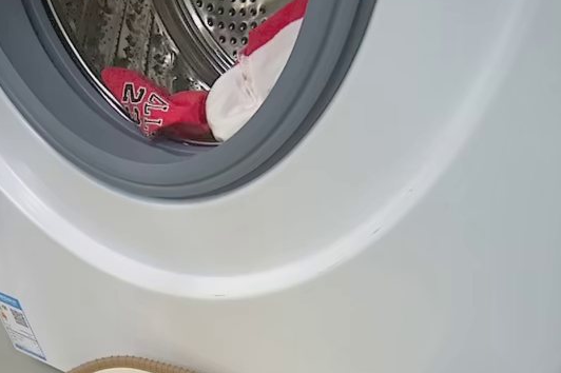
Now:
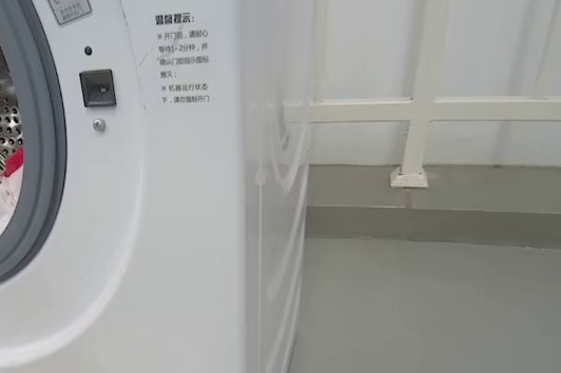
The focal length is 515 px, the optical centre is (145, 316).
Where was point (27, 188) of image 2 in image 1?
[301, 55]
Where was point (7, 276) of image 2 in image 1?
[239, 184]
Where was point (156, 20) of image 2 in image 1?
out of view
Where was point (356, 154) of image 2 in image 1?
out of view
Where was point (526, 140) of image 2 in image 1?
out of view
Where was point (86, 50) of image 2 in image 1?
out of view
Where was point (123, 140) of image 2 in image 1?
out of view
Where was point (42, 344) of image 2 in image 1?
[264, 277]
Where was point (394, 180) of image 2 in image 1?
out of view
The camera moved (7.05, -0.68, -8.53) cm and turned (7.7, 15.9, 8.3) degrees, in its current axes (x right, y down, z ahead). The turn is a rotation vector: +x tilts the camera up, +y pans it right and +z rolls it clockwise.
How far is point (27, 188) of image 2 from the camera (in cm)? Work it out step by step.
In image 1: (301, 55)
Lens distortion: small
Without the rotation = (301, 55) rotated by (-7.7, -15.9, -8.3) degrees = (119, 136)
Shift in x = 119 − 27 = 92 px
Pixels from centre = 119 − 145 = -26 px
Depth = (focal length × move right − pixels from centre × move ahead) ÷ shift = (515 × 7.05 − (-26) × (-8.53)) ÷ 92 = (3630.75 − 221.78) ÷ 92 = 3408.97 ÷ 92 = 37.1 cm
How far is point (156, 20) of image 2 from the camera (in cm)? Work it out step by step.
In image 1: out of view, so can't triangulate
Depth by eye ≈ 26.4 cm
